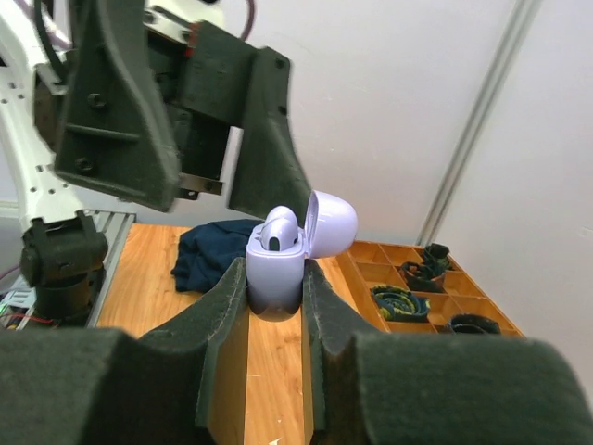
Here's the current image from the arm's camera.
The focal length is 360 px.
Can you tell how far pixel column 554, row 219 is from the camera?
25.2 inches.
Taking 10 inches as the threshold, is pixel column 72, row 93 beyond it from the camera? Write 1 for yes and 0 for no.
0
how far apart pixel column 72, row 93 and pixel column 455, row 222
34.7 inches.
Check whether the distance from the camera to pixel column 84, row 136 exceeds 10 inches. Write 1 for yes and 0 for no.
0
Would pixel column 282, row 110 be more than 14 inches from the camera in this shot? Write 1 for yes and 0 for no.
0
What is the distance between the camera and pixel column 455, row 222?
34.8 inches.
Report the depth value at pixel column 491, row 39.
30.1 inches.
does pixel column 508, row 278 sit further than 44 inches away from the lens
Write 1 for yes and 0 for no.
0
